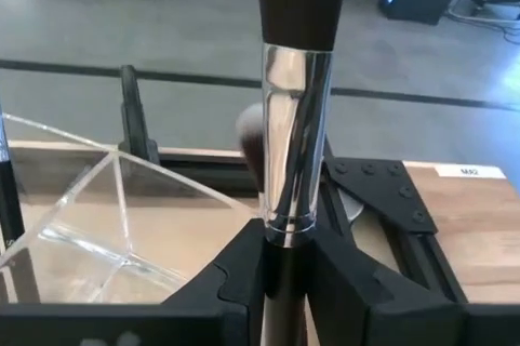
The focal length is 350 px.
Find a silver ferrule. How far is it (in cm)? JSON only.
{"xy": [295, 67], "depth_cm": 6.7}
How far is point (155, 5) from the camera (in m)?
2.240
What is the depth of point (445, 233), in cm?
24.5
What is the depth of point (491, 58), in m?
2.586
